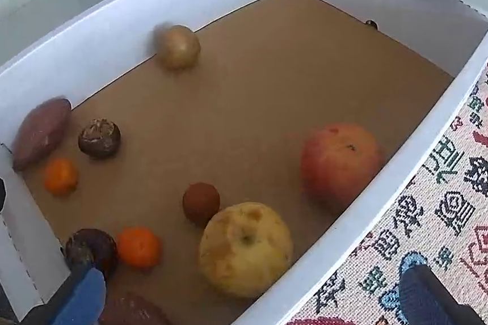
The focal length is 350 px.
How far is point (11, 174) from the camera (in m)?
0.264
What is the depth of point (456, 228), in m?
0.267
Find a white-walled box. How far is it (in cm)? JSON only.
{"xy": [81, 57], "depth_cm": 30.9}
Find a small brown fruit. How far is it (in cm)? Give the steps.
Pixel: (176, 43)
Opposite edges: (156, 47), (200, 47)
Size in pixels = 200 - 156 = 44 px
True size: about 4.6 cm
Depth = focal length * true size / size in pixels = 350 * 4.6 / 44 = 36.6 cm
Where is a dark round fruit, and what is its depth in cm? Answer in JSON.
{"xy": [101, 138], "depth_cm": 29.3}
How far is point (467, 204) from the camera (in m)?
0.279
